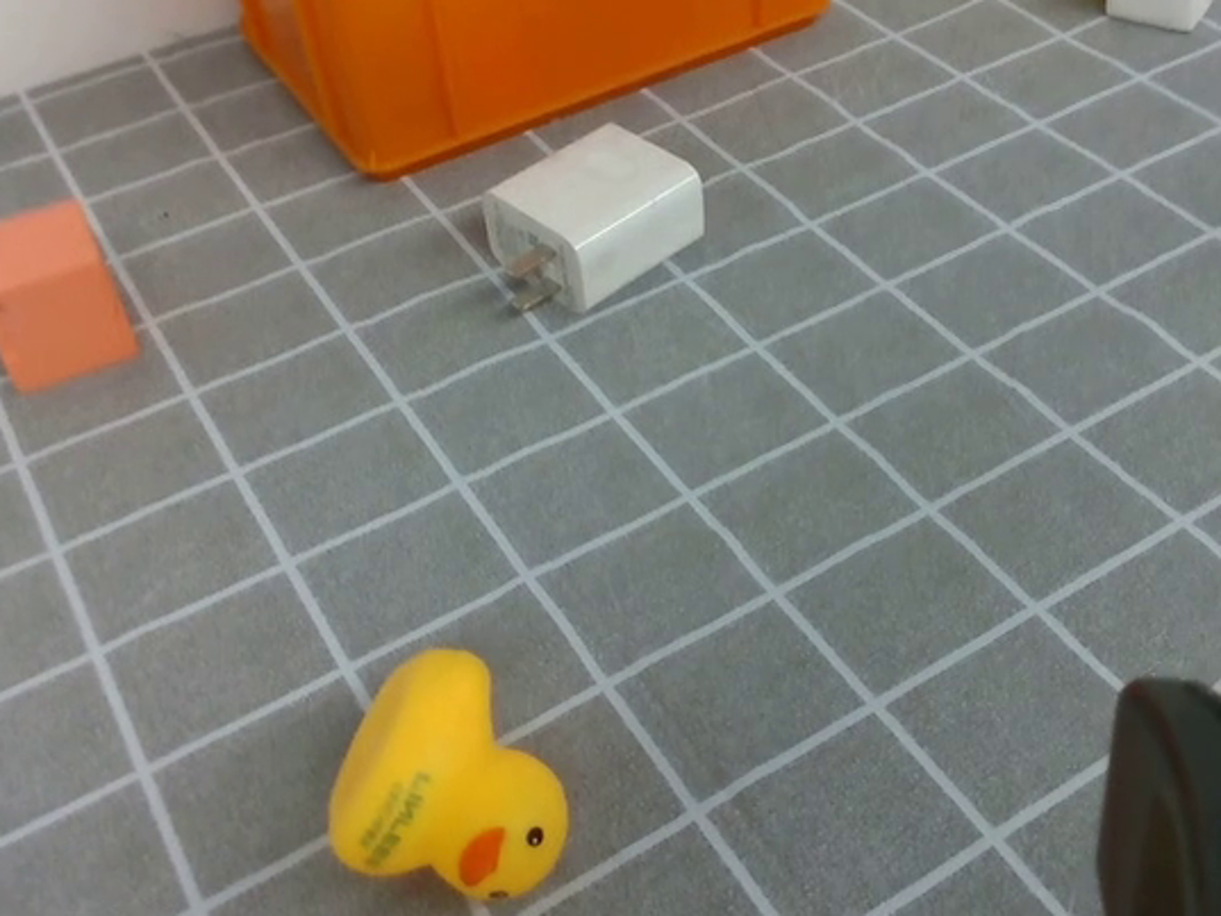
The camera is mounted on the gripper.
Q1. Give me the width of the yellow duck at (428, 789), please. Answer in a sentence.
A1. A gripper closing on the yellow duck at (428, 789) needs an opening of about 4.4 cm.

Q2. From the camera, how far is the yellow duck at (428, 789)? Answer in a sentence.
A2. The estimated depth of the yellow duck at (428, 789) from the camera is 26.1 cm.

